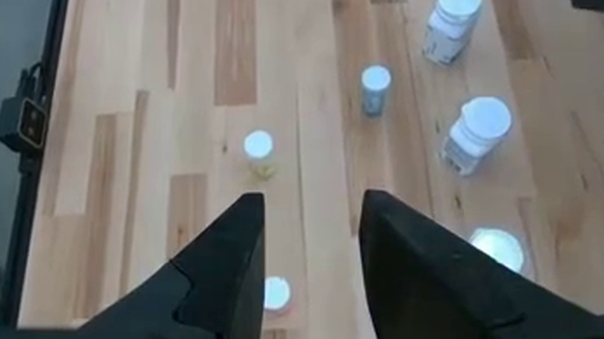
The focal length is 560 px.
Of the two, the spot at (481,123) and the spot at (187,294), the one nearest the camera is the spot at (187,294).
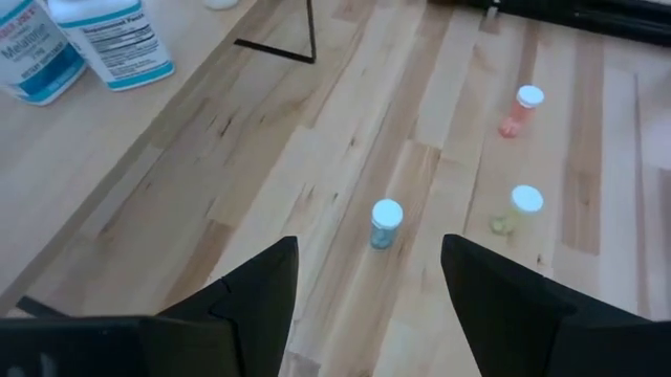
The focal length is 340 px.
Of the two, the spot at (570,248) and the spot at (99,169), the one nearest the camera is the spot at (99,169).
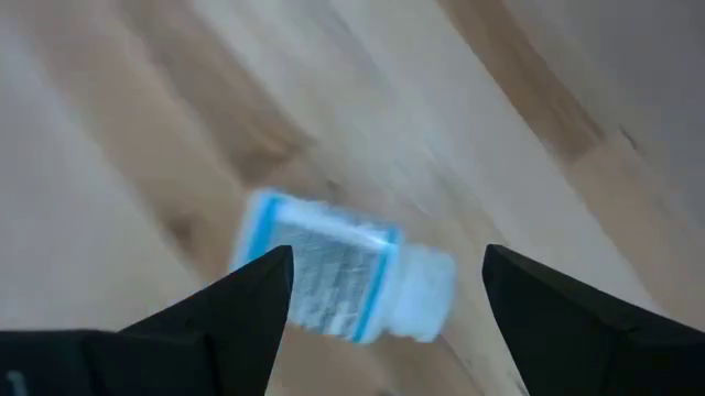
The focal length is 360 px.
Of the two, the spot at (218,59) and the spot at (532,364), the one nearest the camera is the spot at (532,364).
